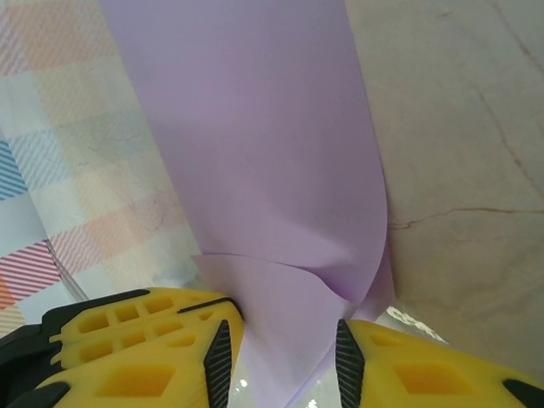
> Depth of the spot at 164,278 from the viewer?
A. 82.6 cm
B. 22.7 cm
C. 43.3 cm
B. 22.7 cm
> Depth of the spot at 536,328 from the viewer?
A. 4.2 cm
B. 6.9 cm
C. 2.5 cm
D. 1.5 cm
B. 6.9 cm
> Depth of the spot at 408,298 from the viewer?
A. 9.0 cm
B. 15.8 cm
A. 9.0 cm
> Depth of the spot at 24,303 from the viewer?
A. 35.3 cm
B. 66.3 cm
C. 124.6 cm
B. 66.3 cm
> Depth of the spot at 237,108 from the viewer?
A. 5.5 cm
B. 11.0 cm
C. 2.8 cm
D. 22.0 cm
B. 11.0 cm
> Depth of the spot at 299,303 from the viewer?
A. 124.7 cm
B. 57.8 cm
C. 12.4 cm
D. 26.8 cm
C. 12.4 cm
